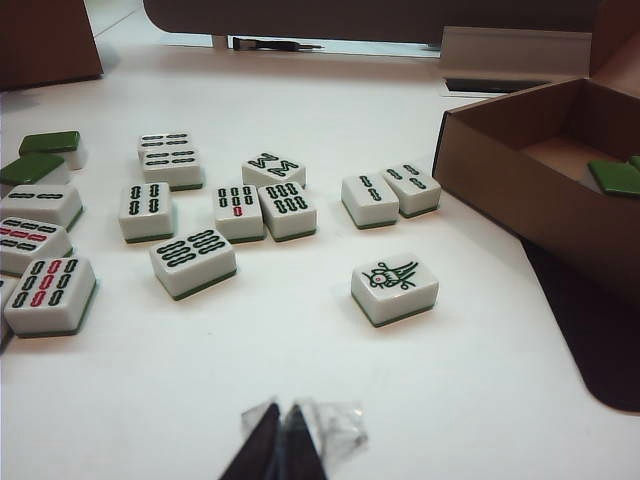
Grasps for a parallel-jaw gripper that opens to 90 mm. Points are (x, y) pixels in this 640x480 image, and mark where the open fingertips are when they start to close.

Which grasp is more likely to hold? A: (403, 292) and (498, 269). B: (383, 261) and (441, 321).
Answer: B

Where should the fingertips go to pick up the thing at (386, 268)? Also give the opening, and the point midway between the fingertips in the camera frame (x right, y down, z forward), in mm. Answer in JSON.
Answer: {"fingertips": [[372, 258], [420, 337]], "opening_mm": 71, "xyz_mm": [41, 33, 282]}

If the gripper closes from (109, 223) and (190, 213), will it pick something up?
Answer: Yes

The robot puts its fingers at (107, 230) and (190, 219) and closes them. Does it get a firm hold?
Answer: Yes

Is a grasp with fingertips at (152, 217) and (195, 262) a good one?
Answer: No

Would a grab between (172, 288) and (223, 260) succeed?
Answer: No

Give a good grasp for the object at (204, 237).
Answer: [[132, 301], [254, 248]]

